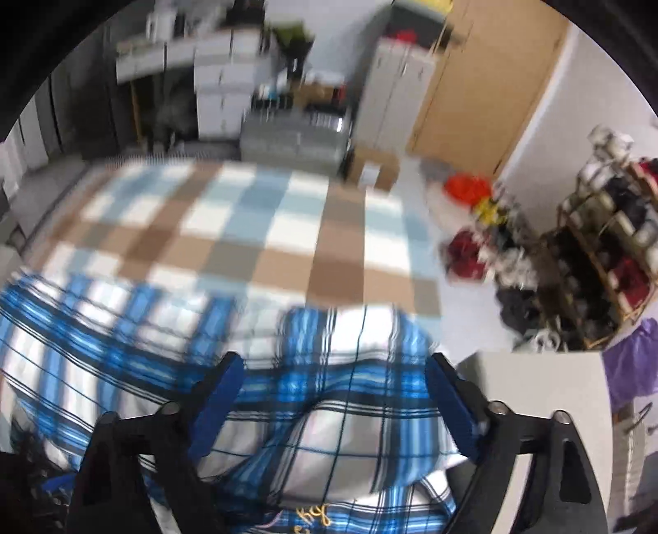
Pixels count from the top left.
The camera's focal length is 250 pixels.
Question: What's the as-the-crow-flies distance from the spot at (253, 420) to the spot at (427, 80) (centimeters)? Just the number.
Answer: 125.6

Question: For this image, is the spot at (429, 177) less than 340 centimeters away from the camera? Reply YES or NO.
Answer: YES

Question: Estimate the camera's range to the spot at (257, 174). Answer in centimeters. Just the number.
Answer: 38.2

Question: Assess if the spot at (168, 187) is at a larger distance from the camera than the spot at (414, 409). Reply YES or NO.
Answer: YES

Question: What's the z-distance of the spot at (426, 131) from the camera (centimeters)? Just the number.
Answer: 138.4

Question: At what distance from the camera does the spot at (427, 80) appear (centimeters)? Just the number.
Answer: 78.1

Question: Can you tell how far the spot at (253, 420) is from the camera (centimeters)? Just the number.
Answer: 17.1

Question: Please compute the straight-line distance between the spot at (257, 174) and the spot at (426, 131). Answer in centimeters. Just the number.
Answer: 149.3

